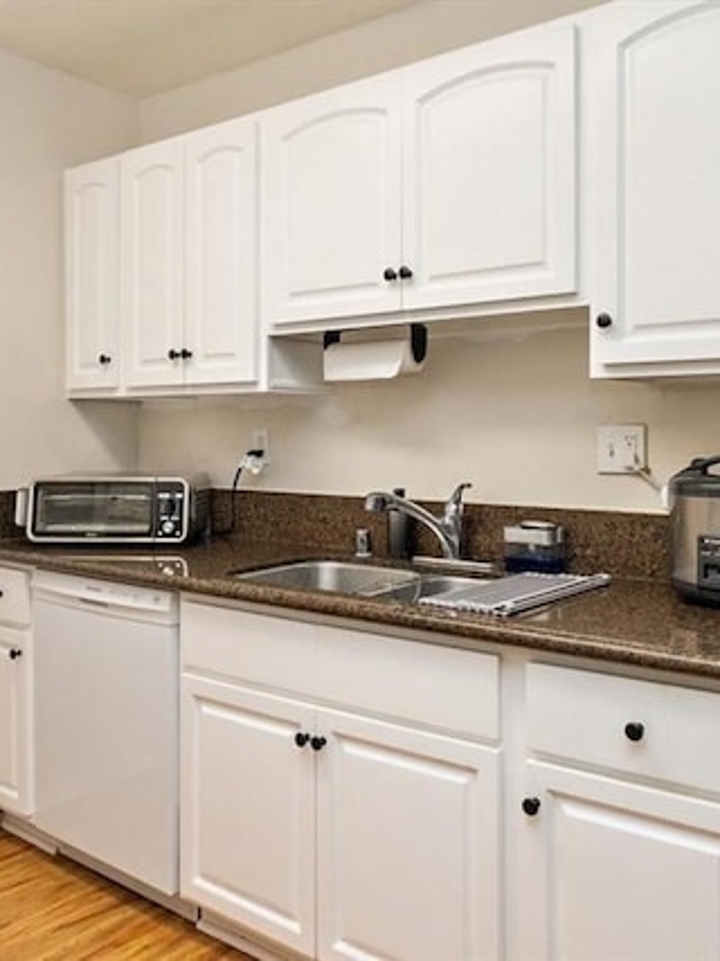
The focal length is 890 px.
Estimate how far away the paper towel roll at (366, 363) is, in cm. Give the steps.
Opposite edges: (322, 370), (421, 364)
Physical size ~ 25.2 cm
Apparent size = sqrt((421 - 322)**2 + (370 - 364)**2) = 99 px
Depth = focal length * physical size / apparent size = 890 * 25.2 / 99 = 226.5 cm
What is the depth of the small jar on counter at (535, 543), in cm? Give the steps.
Opposite edges: (502, 546), (568, 546)
Physical size ~ 15.7 cm
Apparent size = 568 - 502 = 66 px
Depth = focal length * physical size / apparent size = 890 * 15.7 / 66 = 211.7 cm
